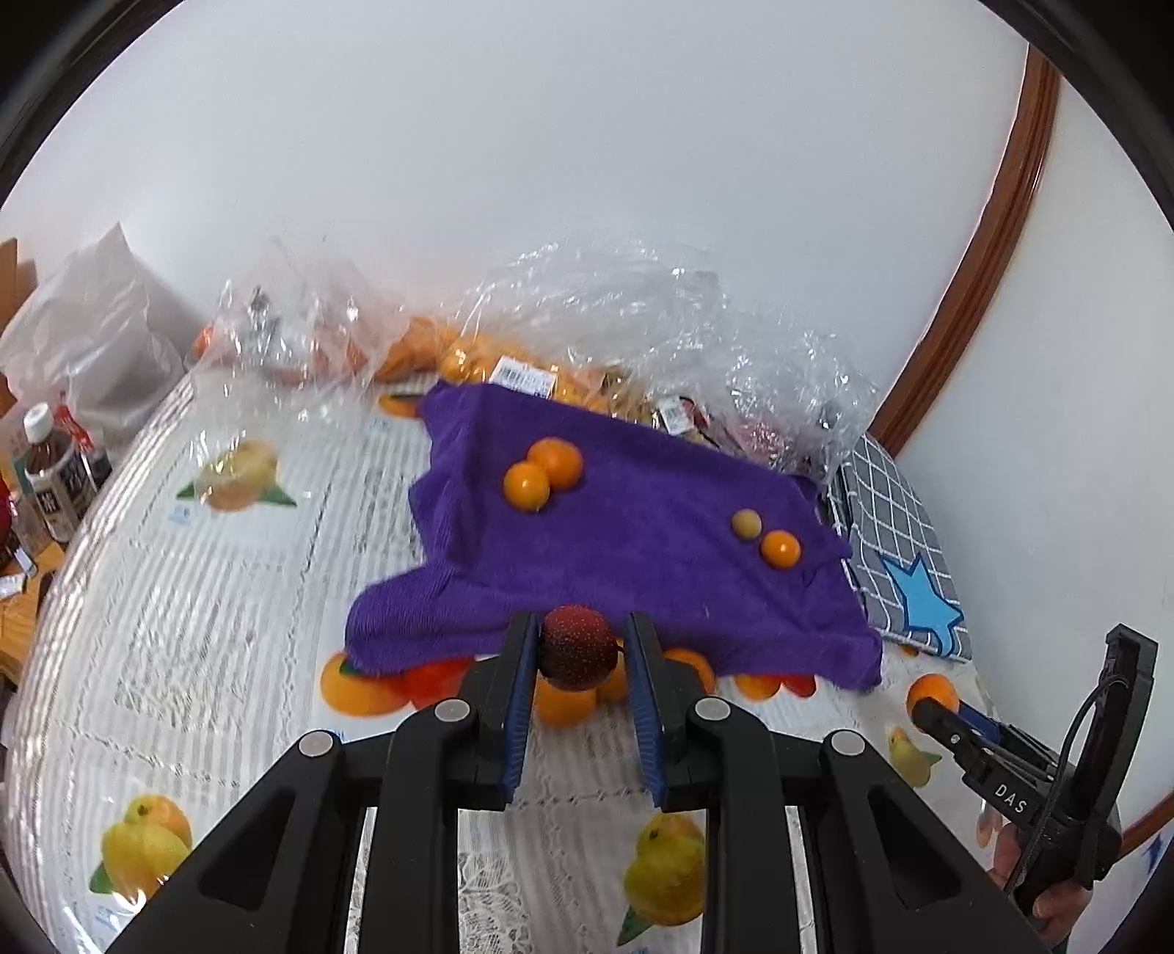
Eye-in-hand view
Relative to the purple towel at [642, 534], the small dark red fruit at [577, 643] in camera depth is closer.
toward the small orange at [527, 485], the camera-relative depth direction for the small dark red fruit at [577, 643]: farther
Considering only the image's vertical axis, the way the small orange at [527, 485] lies from the small dark red fruit at [577, 643] is up.
